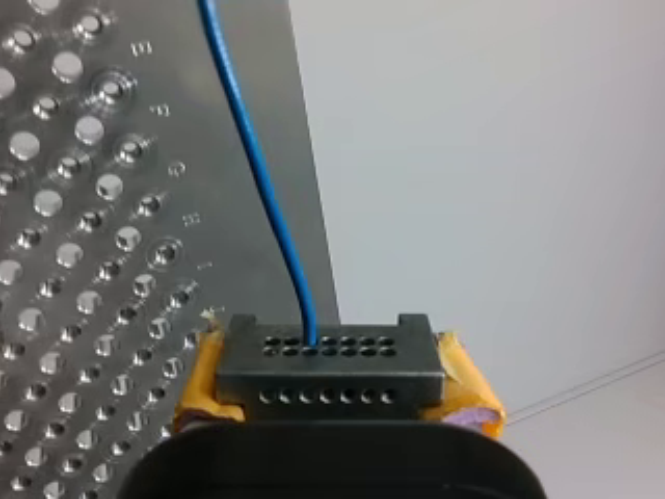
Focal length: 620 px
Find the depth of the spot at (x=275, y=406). 0.112 m
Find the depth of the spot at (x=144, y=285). 0.228 m
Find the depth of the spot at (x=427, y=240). 1.057 m
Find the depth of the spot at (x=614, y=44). 1.030 m
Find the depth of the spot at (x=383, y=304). 1.087 m
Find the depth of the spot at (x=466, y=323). 1.191 m
